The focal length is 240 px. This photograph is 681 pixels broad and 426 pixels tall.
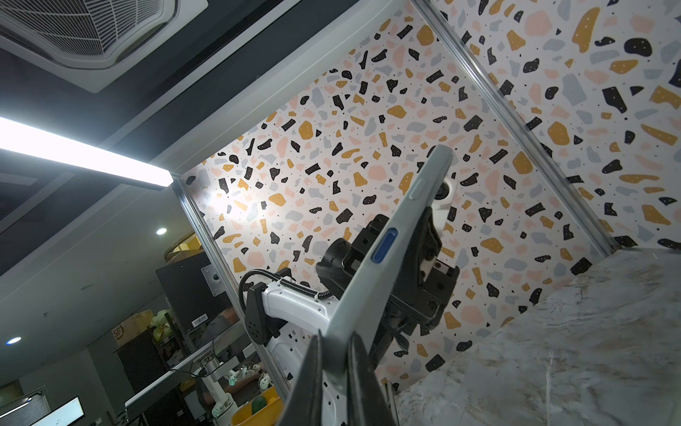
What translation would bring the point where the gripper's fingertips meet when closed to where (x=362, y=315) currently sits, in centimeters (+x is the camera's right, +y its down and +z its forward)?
(1.2, -1.0, 0.4)

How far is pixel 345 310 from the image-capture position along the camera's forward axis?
97mm

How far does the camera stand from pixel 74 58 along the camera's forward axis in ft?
4.284

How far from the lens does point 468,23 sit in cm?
71.6

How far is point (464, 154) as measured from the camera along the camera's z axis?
77.4 cm

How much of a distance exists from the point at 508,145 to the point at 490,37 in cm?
29.6

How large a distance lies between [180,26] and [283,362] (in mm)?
1919

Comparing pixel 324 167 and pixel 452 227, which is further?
pixel 324 167

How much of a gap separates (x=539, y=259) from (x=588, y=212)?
17.7cm

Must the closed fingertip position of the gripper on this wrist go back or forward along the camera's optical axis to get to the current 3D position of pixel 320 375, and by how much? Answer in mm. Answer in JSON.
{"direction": "back", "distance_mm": 22}

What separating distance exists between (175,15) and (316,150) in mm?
1397

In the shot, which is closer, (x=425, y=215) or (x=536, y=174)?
(x=425, y=215)

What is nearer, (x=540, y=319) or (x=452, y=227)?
(x=540, y=319)

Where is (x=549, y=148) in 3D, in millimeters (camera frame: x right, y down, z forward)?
(625, -169, 698)

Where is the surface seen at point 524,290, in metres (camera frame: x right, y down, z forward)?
(0.562, 0.223, 0.710)

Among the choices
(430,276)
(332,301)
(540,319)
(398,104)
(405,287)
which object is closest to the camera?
(405,287)

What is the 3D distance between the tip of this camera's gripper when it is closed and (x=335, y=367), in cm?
0.7

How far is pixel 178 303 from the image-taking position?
2.644ft

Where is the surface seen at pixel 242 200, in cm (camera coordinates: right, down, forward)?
(-33.2, -3.5, 85.2)

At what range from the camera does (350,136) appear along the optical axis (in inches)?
33.02

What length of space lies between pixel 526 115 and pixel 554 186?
21.7cm

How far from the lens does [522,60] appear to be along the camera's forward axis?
2.078 ft

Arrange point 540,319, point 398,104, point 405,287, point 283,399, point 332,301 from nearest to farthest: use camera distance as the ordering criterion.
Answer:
point 405,287
point 332,301
point 540,319
point 283,399
point 398,104

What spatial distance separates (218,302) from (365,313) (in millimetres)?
955

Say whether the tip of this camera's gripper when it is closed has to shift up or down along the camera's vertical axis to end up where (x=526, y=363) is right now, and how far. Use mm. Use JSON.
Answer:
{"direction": "down", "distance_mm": 251}

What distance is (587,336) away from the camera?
1.554ft

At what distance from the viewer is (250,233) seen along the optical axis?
834 mm
